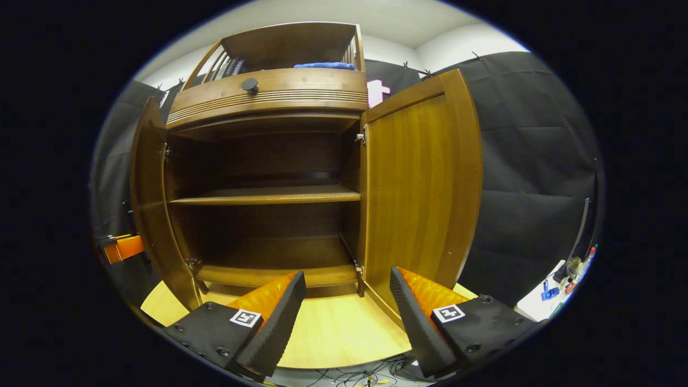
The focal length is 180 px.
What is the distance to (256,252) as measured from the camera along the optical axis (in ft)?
2.08

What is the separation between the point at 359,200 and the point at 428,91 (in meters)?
0.34

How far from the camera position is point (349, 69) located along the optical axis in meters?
0.40

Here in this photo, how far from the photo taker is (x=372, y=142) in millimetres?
378

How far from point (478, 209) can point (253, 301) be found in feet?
0.77

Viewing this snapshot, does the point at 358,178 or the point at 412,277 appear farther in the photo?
the point at 358,178

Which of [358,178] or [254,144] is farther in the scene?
[254,144]

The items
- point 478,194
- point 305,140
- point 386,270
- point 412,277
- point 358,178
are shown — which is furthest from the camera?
point 305,140

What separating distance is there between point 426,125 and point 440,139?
35 mm

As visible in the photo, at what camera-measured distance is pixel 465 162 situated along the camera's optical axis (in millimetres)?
162

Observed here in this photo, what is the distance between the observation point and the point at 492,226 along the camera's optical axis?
696mm

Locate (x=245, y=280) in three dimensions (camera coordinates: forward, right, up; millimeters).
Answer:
(426, -316, -313)

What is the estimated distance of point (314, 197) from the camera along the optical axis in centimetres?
41.8

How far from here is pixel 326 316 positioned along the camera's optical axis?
417mm

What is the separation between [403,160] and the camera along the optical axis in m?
0.28

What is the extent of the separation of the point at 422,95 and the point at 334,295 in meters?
0.69

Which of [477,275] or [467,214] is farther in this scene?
[477,275]

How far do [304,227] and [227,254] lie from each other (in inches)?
15.76

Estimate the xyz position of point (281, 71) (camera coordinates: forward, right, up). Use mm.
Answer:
(332, -165, 370)

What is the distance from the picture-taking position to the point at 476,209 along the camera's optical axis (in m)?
0.15

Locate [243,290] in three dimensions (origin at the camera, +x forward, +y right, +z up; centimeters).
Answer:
(47.8, -38.0, -41.0)

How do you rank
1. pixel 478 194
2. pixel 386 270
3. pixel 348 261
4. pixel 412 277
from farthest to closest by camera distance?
pixel 348 261
pixel 386 270
pixel 478 194
pixel 412 277

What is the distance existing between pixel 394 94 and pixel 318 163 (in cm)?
82.2
